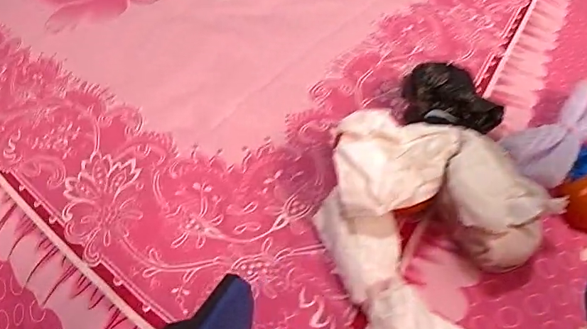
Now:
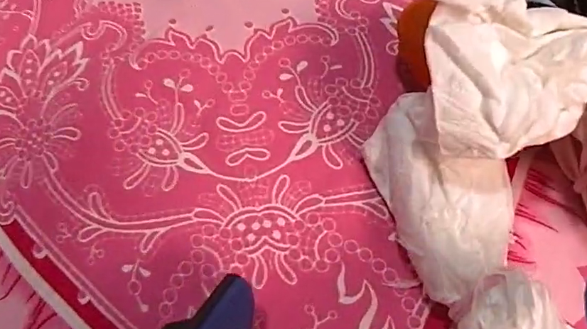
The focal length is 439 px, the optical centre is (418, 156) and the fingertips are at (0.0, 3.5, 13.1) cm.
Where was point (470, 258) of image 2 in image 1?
[370, 274]
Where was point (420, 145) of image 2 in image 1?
[342, 213]
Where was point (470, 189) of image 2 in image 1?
[371, 236]
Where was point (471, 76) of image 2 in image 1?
[358, 171]
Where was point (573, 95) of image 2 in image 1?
[427, 175]
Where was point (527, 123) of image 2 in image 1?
[394, 193]
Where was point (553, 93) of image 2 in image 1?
[412, 176]
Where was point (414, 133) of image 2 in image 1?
[338, 207]
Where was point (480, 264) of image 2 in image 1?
[377, 278]
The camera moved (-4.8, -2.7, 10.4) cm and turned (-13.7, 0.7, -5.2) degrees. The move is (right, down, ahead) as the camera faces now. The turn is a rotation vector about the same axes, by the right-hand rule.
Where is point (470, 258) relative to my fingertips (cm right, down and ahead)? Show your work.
Same point in image 1: (370, 274)
Lens distortion: small
With the camera's turn undone = (370, 274) rotated by (13.7, -0.7, 5.2) degrees = (361, 162)
Shift in x = 361 - 470 = -109 px
Pixels from centre = 361 - 418 = -57 px
Depth = (focal length · move right - pixels from centre · move ahead) / shift = (439 · (-4.8) - (-57) · 10.4) / (-109) = (-2107.2 - (-592.8)) / (-109) = -1514.4 / (-109) = 13.9 cm
Right of the camera = (x - centre x) · depth / focal length = (470 - 418) · 13.9 / 439 = 1.6 cm
Down from the camera = (y - centre y) · depth / focal length = (258 - 156) · 13.9 / 439 = 3.2 cm
Offset = (right, down, depth) - fingertips = (1.6, 3.2, 13.9) - (0.0, 3.5, 13.1) = (1.6, -0.3, 0.8) cm
Between the fingers? maybe
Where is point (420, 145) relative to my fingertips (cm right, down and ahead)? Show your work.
Same point in image 1: (342, 213)
Lens distortion: small
With the camera's turn undone = (342, 213) rotated by (13.7, -0.7, 5.2) degrees = (336, 100)
Shift in x = 336 - 420 = -84 px
Pixels from centre = 336 - 418 = -82 px
Depth = (focal length · move right - pixels from centre · move ahead) / shift = (439 · (-4.8) - (-82) · 10.4) / (-84) = (-2107.2 - (-852.8)) / (-84) = -1254.4 / (-84) = 14.9 cm
Right of the camera = (x - centre x) · depth / focal length = (420 - 418) · 14.9 / 439 = 0.1 cm
Down from the camera = (y - centre y) · depth / focal length = (145 - 156) · 14.9 / 439 = -0.4 cm
Offset = (right, down, depth) - fingertips = (0.1, -0.4, 14.9) - (0.0, 3.5, 13.1) = (0.1, -3.9, 1.8) cm
Between the fingers? no
